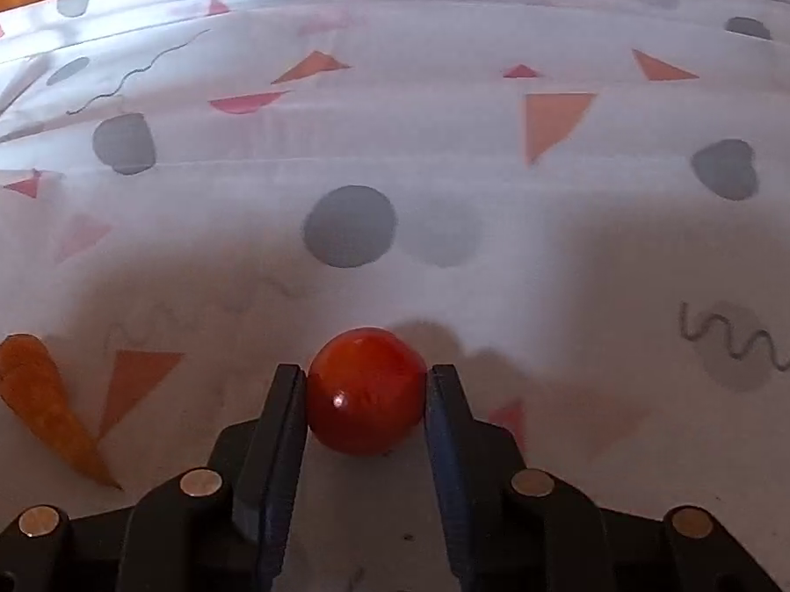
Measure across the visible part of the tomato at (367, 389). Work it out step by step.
Real size ~ 2.9 cm
Edges: (367, 328), (367, 456)
Size in the image = 456 - 328 = 128 px
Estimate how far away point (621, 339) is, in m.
0.139
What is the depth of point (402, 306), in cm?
15.5
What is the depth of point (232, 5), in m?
0.290
